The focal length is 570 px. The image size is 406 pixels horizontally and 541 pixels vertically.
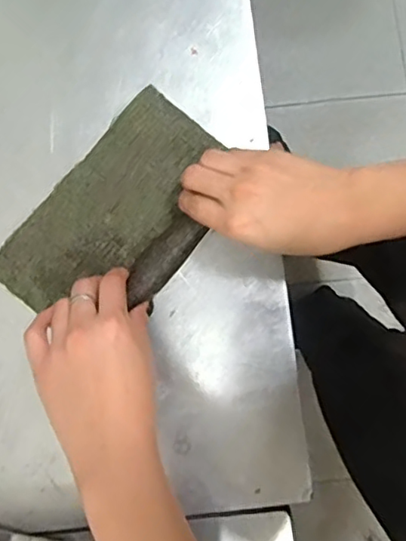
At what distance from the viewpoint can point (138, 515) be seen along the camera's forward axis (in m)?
0.33

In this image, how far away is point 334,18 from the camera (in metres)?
1.23

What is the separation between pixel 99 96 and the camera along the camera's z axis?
458mm

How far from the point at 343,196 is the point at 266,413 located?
0.605ft

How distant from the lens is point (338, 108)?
1230 mm

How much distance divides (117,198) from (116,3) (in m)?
0.17

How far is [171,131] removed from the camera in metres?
0.45

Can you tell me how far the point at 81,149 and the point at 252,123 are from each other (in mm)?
141

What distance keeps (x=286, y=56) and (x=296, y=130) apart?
171 mm

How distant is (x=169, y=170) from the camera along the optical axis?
1.490ft

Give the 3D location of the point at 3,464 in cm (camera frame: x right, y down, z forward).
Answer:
(-15.0, 14.1, 45.8)

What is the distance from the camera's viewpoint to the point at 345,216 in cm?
36.9

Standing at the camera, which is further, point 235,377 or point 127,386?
point 235,377

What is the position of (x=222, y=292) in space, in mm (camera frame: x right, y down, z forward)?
(15, 15, 460)

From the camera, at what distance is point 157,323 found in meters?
0.46

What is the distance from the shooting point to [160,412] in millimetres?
460

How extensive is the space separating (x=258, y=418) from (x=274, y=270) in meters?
0.11

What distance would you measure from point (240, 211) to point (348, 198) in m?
0.07

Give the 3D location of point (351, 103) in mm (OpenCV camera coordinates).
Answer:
(328, -370, 1229)
